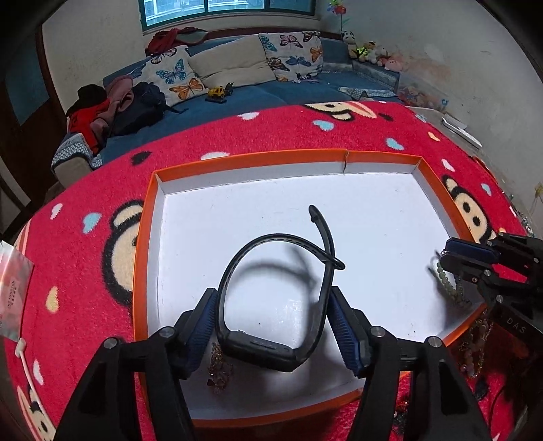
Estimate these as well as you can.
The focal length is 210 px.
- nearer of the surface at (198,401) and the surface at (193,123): The surface at (198,401).
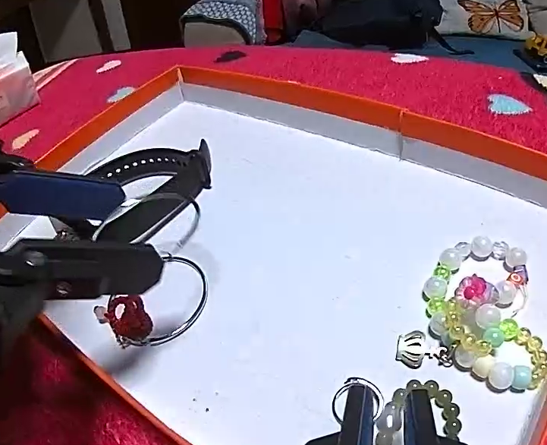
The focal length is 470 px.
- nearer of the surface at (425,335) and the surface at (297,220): The surface at (425,335).
